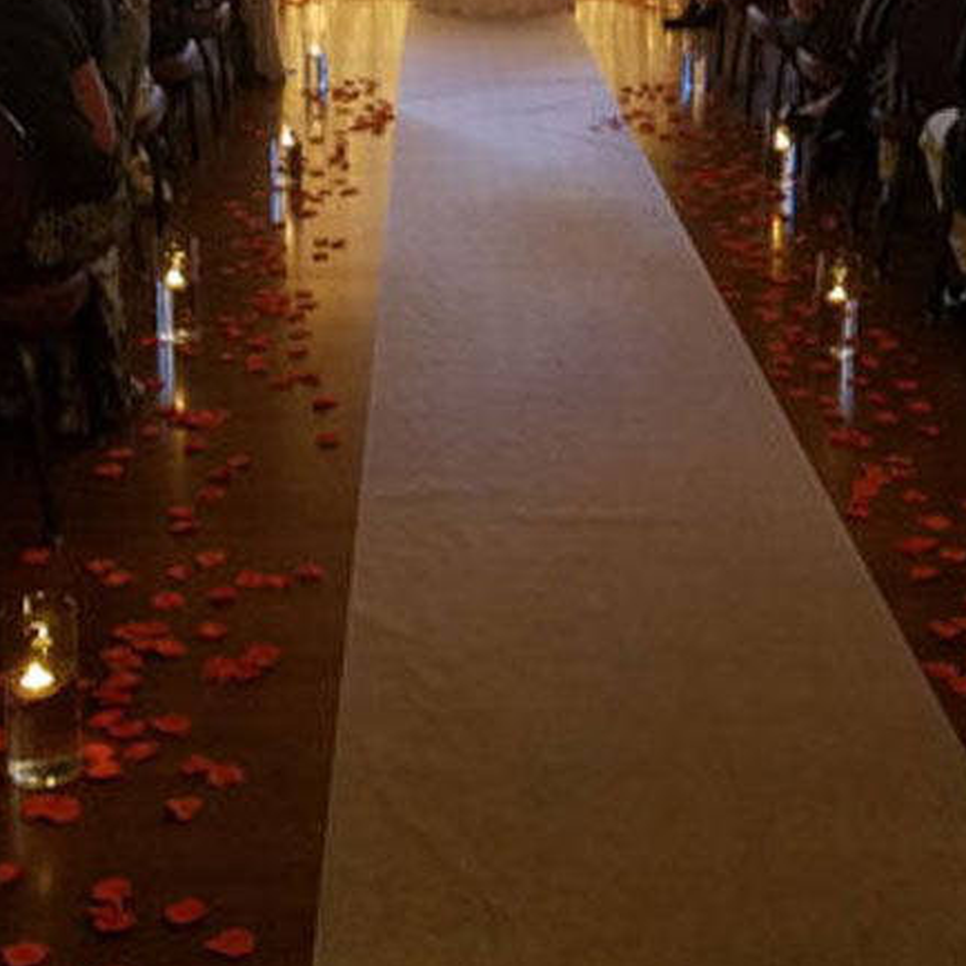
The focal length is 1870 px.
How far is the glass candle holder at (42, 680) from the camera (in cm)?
285.4
